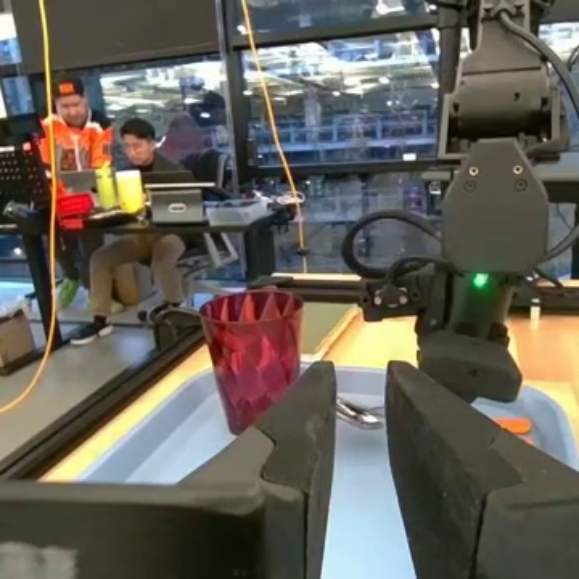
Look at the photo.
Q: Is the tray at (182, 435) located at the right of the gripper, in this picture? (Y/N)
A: N
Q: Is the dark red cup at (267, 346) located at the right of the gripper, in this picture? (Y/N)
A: N
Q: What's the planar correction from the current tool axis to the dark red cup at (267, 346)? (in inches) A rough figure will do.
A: Shift 2 inches to the left and 5 inches down.
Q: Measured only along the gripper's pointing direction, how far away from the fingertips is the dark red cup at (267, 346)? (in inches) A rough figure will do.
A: The dark red cup at (267, 346): 12 inches.
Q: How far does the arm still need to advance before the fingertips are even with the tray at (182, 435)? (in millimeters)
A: 293 millimeters ahead.
